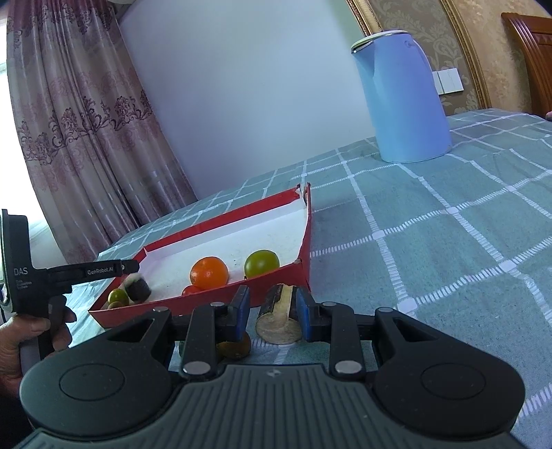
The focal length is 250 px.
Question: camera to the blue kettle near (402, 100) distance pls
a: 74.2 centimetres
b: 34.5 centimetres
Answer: b

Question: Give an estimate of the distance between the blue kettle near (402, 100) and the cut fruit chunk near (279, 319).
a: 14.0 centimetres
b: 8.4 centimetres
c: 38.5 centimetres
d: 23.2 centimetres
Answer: c

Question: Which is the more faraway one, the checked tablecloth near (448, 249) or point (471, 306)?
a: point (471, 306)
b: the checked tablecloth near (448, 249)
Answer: b

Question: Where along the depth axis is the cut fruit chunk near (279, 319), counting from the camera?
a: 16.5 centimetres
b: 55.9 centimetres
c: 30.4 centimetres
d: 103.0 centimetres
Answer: a

